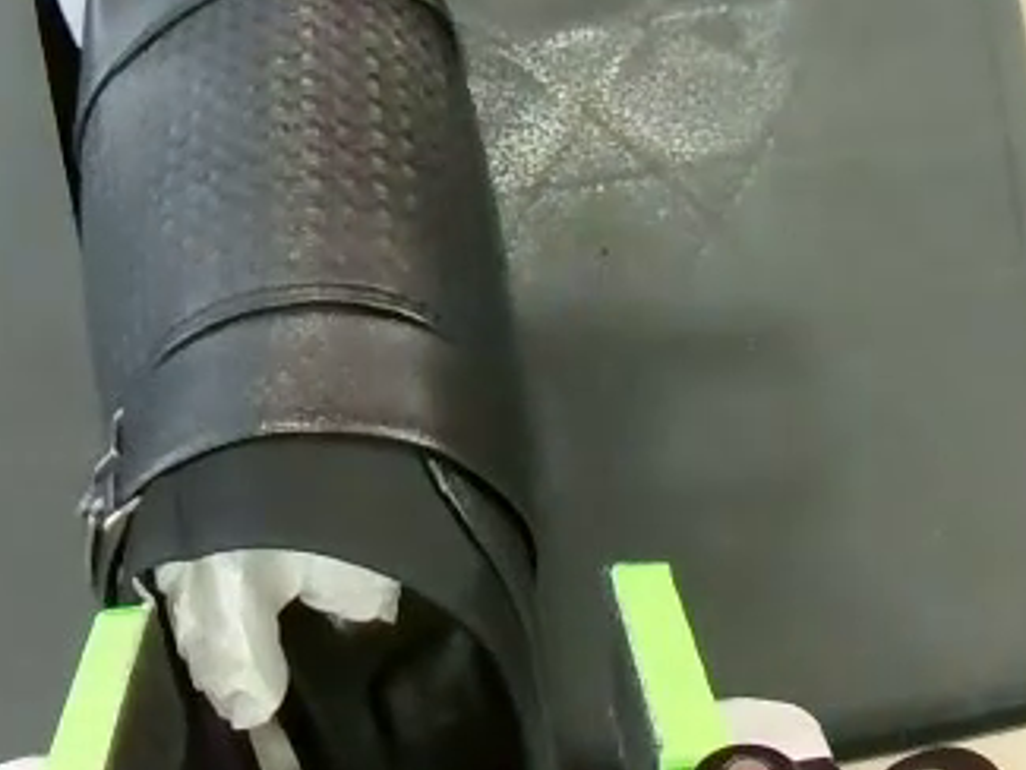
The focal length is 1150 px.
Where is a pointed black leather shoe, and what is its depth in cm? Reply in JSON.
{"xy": [307, 364], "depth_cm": 17.0}
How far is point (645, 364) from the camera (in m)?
0.247
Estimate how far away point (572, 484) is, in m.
0.252
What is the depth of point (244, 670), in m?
0.188
